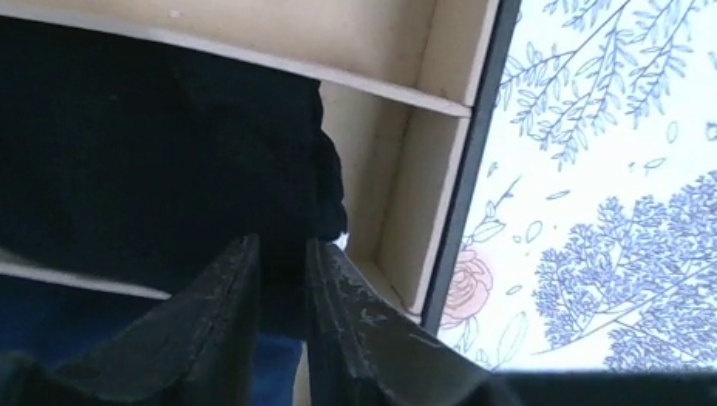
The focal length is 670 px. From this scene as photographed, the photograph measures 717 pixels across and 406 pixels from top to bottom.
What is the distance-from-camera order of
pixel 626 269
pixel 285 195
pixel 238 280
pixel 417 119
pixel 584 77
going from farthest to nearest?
pixel 626 269, pixel 584 77, pixel 417 119, pixel 285 195, pixel 238 280

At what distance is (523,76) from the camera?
0.746ft

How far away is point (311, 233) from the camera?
155 mm

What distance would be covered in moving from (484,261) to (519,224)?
18mm

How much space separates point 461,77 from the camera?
0.592ft

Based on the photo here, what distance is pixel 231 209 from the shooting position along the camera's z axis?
15.8 cm

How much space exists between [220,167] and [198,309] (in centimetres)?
6.7

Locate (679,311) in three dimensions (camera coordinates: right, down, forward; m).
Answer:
(0.118, 0.040, 0.262)

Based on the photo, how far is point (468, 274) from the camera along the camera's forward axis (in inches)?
9.44

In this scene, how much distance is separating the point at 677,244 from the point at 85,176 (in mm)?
208

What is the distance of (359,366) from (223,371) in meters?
0.032

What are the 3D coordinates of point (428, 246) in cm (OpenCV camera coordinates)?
(1.8, 1.1, 18.3)

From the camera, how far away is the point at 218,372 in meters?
0.097

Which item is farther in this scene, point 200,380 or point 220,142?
point 220,142

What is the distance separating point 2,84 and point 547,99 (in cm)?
17.0

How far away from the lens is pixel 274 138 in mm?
167

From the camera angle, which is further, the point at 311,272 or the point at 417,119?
the point at 417,119

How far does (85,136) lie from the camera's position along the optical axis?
15.4cm

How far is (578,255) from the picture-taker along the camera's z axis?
0.247 m

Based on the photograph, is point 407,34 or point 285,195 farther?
point 407,34

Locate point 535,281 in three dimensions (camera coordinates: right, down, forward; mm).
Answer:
(62, 28, 246)

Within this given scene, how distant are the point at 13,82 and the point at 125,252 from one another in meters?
0.051

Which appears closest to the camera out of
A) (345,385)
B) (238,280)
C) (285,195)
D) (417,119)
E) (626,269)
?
(345,385)
